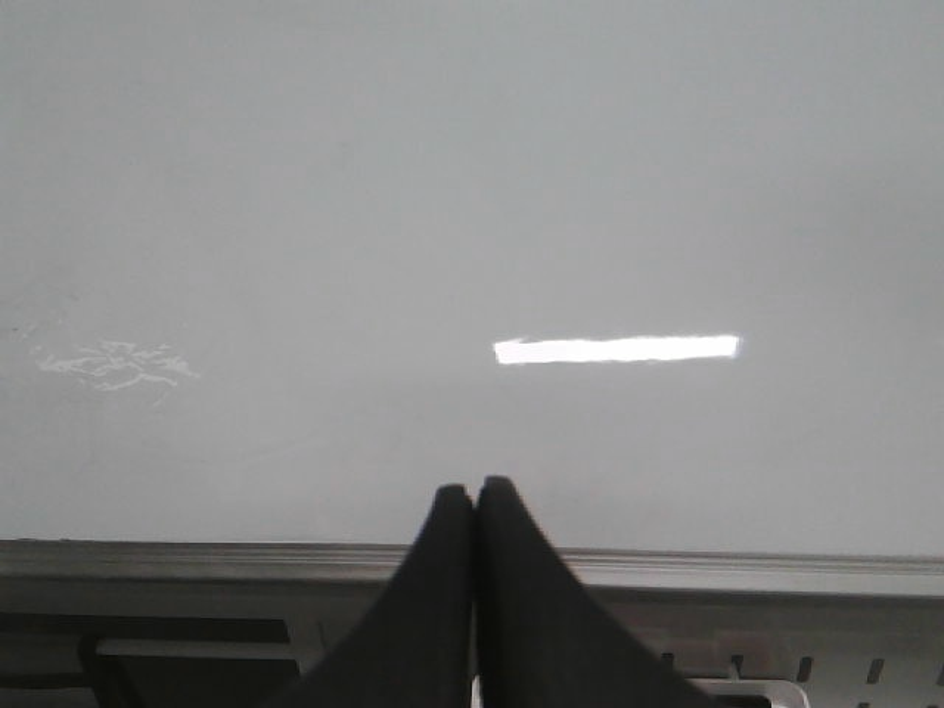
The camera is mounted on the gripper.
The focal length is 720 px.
Along the tool axis, the whiteboard seen at (474, 221) sits beyond the tool tip by 259 mm.
